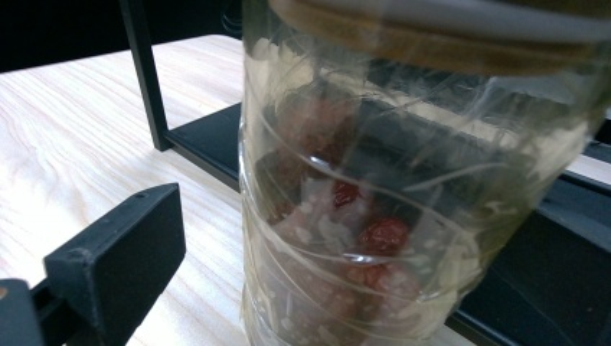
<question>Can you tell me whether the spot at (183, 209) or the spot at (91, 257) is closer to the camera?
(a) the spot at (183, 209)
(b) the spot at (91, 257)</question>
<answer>b</answer>
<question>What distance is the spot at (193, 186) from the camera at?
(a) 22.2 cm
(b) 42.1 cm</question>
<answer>a</answer>
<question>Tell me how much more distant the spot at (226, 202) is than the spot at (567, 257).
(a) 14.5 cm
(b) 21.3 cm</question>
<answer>a</answer>
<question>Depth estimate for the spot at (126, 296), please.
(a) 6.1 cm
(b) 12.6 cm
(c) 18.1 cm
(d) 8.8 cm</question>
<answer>a</answer>
